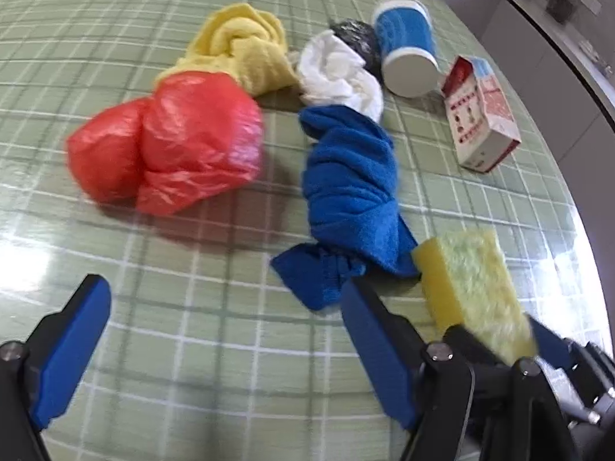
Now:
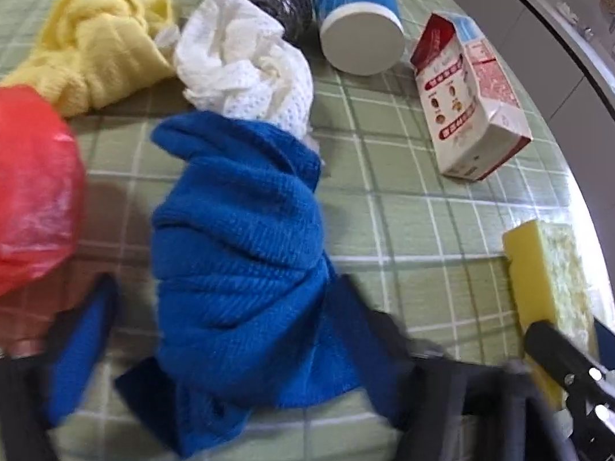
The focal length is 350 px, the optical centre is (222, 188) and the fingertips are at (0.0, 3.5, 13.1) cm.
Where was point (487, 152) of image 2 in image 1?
[490, 150]
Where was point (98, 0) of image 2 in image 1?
[249, 27]
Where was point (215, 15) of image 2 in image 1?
[321, 48]
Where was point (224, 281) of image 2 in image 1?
[356, 190]
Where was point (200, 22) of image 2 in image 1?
[312, 51]
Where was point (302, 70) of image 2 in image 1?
[377, 89]
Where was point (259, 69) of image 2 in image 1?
[351, 85]
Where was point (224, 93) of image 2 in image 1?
[334, 98]
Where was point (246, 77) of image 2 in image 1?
[346, 90]
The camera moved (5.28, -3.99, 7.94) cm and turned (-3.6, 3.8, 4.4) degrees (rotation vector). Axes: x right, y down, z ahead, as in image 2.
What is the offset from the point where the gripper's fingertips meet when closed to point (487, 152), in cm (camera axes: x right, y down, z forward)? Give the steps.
Match in image 1: (490, 150)
Lens distortion: too large to triangulate
Depth by eye ≈ 14.0 cm
Right of the camera ≈ 13.5 cm
Down from the camera ≈ -1.8 cm
Offset = (right, down, depth) − fingertips = (13.5, -1.8, 14.0) − (0.0, 3.5, 13.1) = (13.5, -5.3, 0.9) cm
Between the fingers? no
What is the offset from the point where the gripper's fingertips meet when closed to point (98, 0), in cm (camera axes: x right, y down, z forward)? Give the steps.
Match in image 1: (249, 27)
Lens distortion: too large to triangulate
Depth by eye ≈ 14.2 cm
Right of the camera ≈ -5.9 cm
Down from the camera ≈ -8.9 cm
Offset = (right, down, depth) − fingertips = (-5.9, -8.9, 14.2) − (0.0, 3.5, 13.1) = (-5.9, -12.4, 1.1) cm
Between the fingers? no
